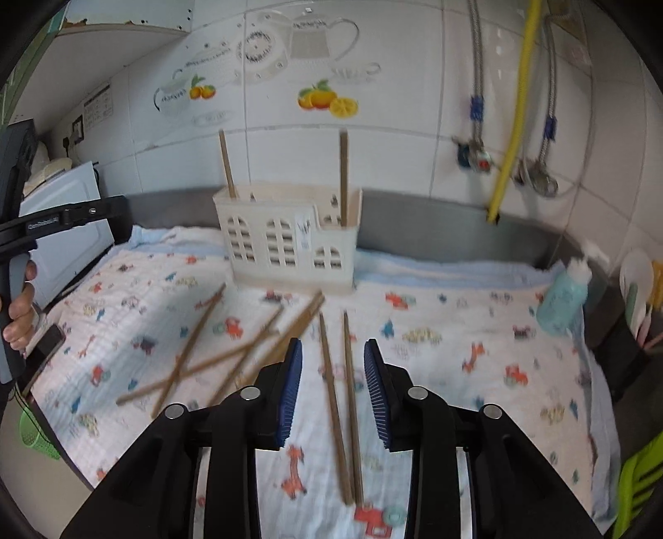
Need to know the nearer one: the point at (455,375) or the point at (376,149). the point at (455,375)
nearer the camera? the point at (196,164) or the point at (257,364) the point at (257,364)
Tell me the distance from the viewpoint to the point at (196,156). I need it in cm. 42.3 cm
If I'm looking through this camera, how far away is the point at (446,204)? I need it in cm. 38.6 cm
